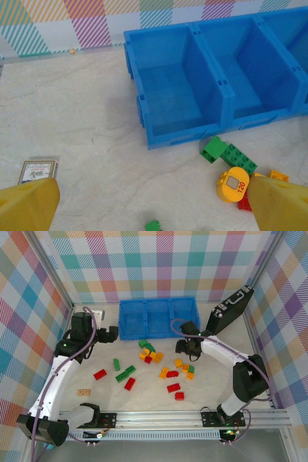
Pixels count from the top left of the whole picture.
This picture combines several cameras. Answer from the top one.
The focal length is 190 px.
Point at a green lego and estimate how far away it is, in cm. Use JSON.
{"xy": [214, 148], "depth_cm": 36.4}
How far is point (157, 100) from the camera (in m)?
0.45
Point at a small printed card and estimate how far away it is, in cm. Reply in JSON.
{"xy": [38, 171], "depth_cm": 35.0}
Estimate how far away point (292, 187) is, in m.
0.08
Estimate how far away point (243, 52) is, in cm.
47.8
